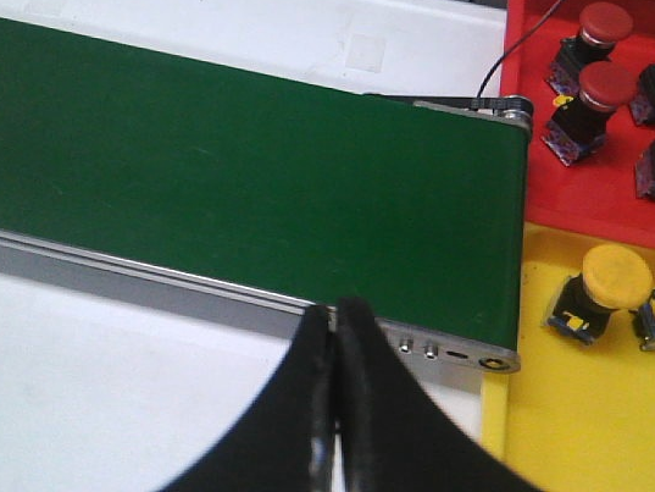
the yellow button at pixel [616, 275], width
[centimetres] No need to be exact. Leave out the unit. 4
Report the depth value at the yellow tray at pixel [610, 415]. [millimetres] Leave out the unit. 363
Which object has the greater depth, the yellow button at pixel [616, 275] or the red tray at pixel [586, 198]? red tray
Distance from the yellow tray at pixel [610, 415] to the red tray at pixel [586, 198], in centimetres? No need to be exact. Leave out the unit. 15
